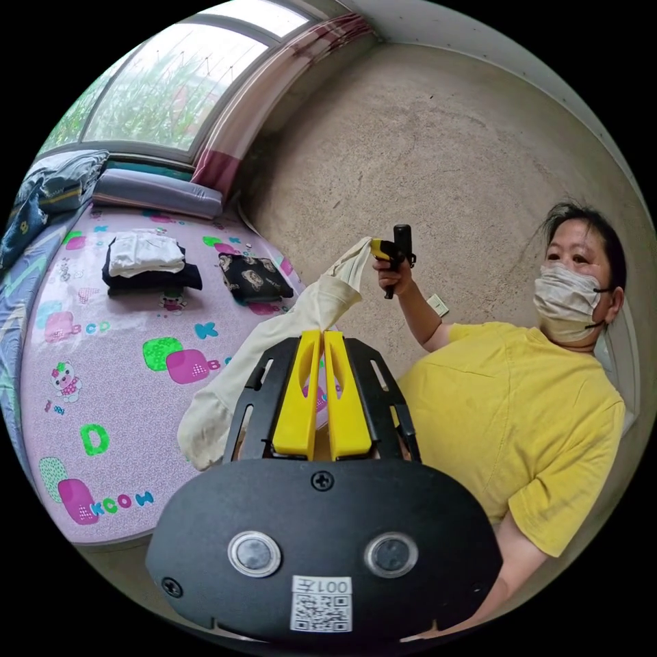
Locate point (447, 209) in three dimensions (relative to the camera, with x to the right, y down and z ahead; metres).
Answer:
(0.617, -0.665, 0.787)

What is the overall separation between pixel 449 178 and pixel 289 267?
1237 mm

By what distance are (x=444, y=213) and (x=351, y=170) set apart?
27.83 inches

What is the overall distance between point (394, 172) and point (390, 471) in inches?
54.24

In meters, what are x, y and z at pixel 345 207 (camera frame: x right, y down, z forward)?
(0.088, -0.835, 1.097)

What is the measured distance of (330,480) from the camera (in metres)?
0.047

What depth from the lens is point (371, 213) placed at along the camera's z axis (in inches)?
39.97

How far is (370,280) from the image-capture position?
1086 millimetres

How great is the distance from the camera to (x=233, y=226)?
4.825 ft

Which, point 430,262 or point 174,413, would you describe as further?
point 430,262

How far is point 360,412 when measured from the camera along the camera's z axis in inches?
2.93

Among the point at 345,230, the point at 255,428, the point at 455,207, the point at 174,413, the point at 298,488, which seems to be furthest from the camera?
the point at 345,230

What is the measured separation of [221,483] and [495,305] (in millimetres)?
1110

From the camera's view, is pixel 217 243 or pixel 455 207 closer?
pixel 455 207

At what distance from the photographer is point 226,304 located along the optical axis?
890 millimetres

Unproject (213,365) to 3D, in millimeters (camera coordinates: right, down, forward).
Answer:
(-464, 120, 659)

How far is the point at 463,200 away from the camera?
0.729m

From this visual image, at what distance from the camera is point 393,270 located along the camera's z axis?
0.449 m

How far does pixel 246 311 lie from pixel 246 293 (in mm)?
98

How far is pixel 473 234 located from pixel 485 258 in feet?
0.452

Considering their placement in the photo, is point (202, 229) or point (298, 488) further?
point (202, 229)

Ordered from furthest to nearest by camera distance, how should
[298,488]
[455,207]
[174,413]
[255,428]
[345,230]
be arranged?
1. [345,230]
2. [455,207]
3. [174,413]
4. [255,428]
5. [298,488]

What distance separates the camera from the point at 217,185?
1216mm
